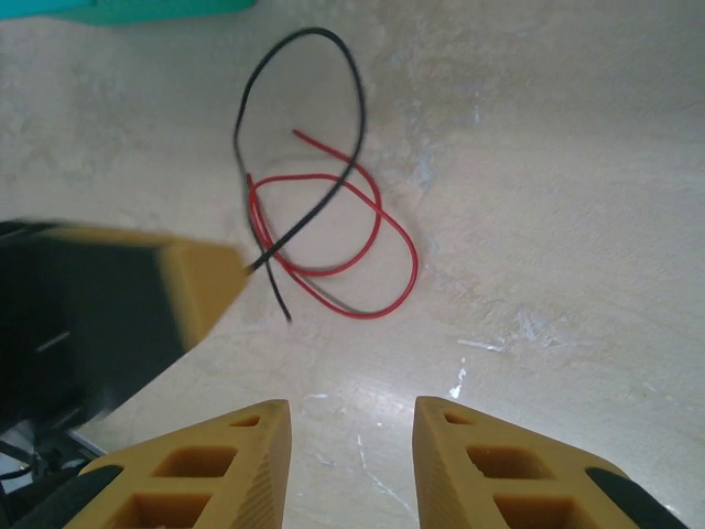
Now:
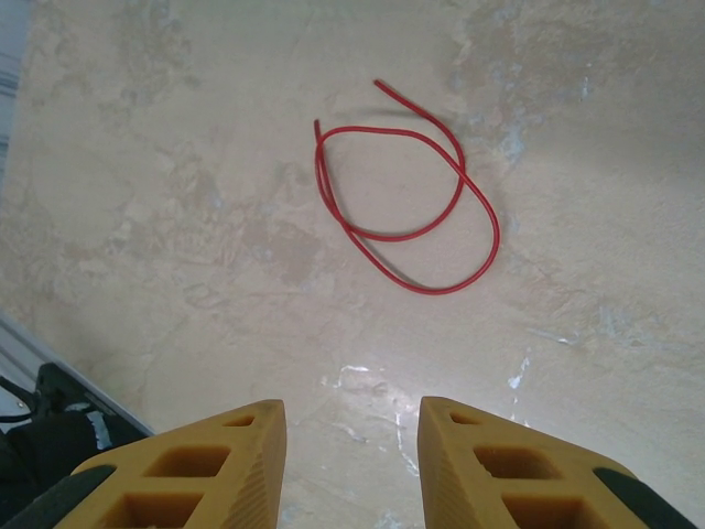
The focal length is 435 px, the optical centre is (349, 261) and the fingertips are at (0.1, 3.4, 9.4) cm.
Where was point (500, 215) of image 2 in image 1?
[420, 239]
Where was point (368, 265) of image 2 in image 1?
[312, 299]
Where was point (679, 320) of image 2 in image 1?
[586, 317]
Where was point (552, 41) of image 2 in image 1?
[443, 76]
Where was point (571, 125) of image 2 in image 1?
[470, 149]
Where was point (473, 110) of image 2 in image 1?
[385, 145]
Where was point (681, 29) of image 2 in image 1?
[547, 55]
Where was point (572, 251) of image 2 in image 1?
[487, 265]
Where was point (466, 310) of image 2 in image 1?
[404, 329]
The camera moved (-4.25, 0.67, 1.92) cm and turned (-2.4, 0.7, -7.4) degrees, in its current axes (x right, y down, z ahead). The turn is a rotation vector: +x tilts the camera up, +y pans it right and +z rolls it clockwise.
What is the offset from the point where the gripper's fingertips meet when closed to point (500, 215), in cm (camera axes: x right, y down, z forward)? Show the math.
Match in image 1: (420, 239)
Lens distortion: small
Corrected for the turn = (420, 239) rotated by (2.4, -0.7, 7.4) degrees = (418, 230)
Shift in x = 418 - 500 = -82 px
Pixels from centre = 418 - 349 = 69 px
Depth = (focal length × move right - pixels from centre × move ahead) / shift = (435 × (-4.25) - 69 × 1.92) / (-82) = (-1848.75 - 132.48) / (-82) = -1981.23 / (-82) = 24.2 cm
Right of the camera = (x - centre x) × depth / focal length = (500 - 349) × 24.2 / 435 = 8.4 cm
Down from the camera = (y - centre y) × depth / focal length = (215 - 261) × 24.2 / 435 = -2.6 cm
Offset = (right, down, depth) - fingertips = (8.4, -2.6, 24.2) - (0.1, 3.4, 9.4) = (8.3, -6.0, 14.8) cm
If I closed now, would that point be between the fingertips? no
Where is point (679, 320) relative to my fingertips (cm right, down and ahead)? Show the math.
Match in image 1: (586, 317)
Lens distortion: small
Corrected for the turn = (586, 317) rotated by (2.4, -0.7, 7.4) degrees = (570, 328)
Shift in x = 570 - 679 = -109 px
Pixels from centre = 570 - 349 = 221 px
Depth = (focal length × move right - pixels from centre × move ahead) / shift = (435 × (-4.25) - 221 × 1.92) / (-109) = (-1848.75 - 424.32) / (-109) = -2273.07 / (-109) = 20.9 cm
Right of the camera = (x - centre x) × depth / focal length = (679 - 349) × 20.9 / 435 = 15.9 cm
Down from the camera = (y - centre y) × depth / focal length = (320 - 261) × 20.9 / 435 = 2.8 cm
Offset = (right, down, depth) - fingertips = (15.9, 2.8, 20.9) - (0.1, 3.4, 9.4) = (15.8, -0.6, 11.5) cm
If I closed now, would that point be between the fingertips? no
